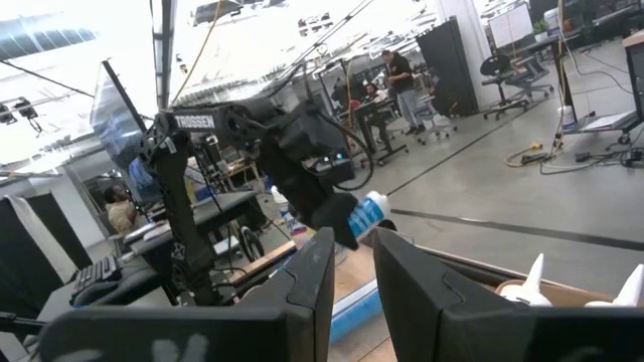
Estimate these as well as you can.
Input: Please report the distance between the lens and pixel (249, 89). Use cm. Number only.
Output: 489.2
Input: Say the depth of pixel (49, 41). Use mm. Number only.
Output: 3416
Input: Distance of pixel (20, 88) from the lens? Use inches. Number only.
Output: 151.7
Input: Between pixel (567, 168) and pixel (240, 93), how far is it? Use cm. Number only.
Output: 409.0
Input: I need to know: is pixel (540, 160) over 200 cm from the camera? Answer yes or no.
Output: yes
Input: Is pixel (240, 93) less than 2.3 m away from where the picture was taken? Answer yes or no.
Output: no
